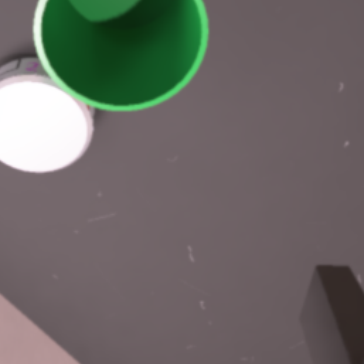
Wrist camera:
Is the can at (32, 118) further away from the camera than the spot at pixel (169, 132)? No.
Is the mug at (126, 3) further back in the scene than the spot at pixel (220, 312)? No.
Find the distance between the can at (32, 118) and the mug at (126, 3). 10.5 centimeters.
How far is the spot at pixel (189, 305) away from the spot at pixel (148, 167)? 18.9 centimeters.
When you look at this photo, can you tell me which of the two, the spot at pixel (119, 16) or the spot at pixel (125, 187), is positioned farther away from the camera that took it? The spot at pixel (125, 187).
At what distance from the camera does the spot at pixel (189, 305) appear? 58.5 centimeters.
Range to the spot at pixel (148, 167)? 46.4 centimeters.
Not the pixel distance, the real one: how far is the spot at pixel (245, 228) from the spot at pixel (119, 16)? 24.0 centimeters.
